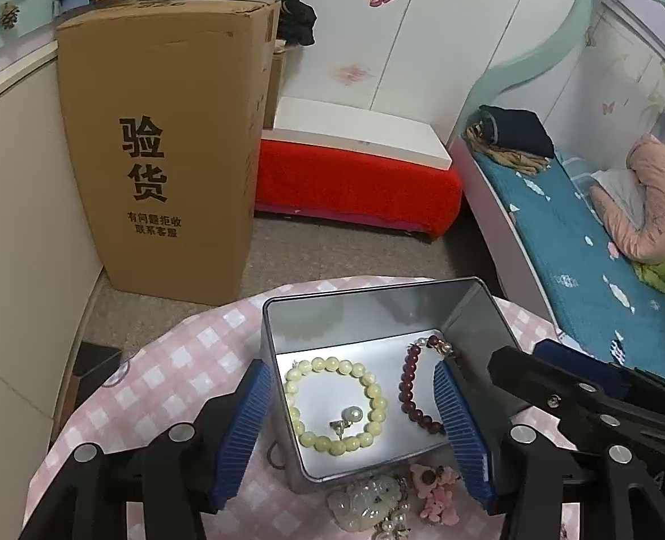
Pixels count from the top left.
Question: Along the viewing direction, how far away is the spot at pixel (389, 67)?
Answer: It's roughly 1215mm from the lens.

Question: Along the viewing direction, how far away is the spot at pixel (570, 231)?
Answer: It's roughly 1025mm from the lens.

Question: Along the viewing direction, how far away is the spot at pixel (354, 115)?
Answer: It's roughly 1280mm from the lens.

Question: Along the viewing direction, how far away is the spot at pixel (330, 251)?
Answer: It's roughly 1321mm from the lens.

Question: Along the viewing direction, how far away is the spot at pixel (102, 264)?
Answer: It's roughly 968mm from the lens.

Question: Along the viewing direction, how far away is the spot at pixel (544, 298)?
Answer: It's roughly 808mm from the lens.

